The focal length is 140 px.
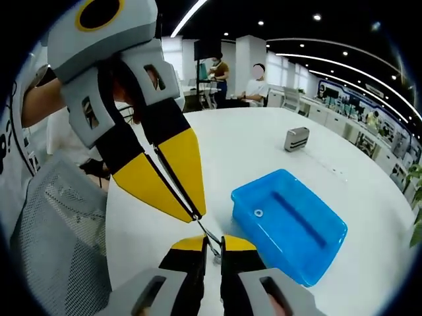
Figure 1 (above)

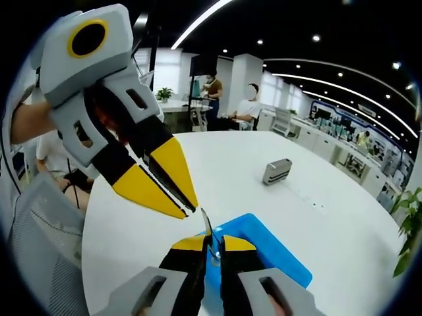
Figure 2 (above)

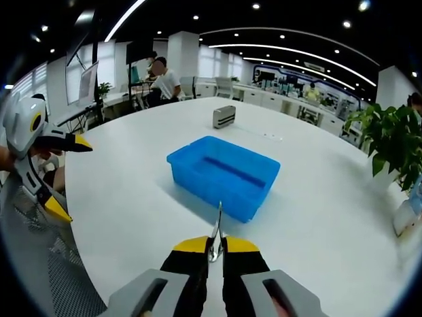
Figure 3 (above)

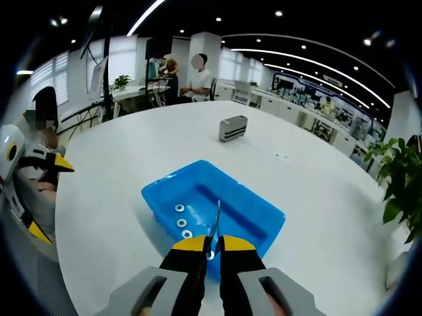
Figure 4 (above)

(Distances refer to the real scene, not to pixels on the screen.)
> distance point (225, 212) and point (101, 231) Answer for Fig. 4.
A straight line from point (225, 212) to point (101, 231) would be 0.214 m long.
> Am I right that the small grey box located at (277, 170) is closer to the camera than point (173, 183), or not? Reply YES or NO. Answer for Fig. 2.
NO
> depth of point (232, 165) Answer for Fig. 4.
The estimated depth of point (232, 165) from the camera is 0.336 m.
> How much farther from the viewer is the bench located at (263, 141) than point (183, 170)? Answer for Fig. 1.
The bench located at (263, 141) is farther from the camera than point (183, 170) by 0.367 m.
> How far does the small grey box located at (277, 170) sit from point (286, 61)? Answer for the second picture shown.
Going straight from point (286, 61) to the small grey box located at (277, 170) covers 4.270 m.
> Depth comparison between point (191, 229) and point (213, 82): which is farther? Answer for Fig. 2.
Between point (213, 82) and point (191, 229), the one that lies farther from the camera is point (213, 82).
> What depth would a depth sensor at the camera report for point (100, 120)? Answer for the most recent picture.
The z-distance from the camera to point (100, 120) is 1.549 m.
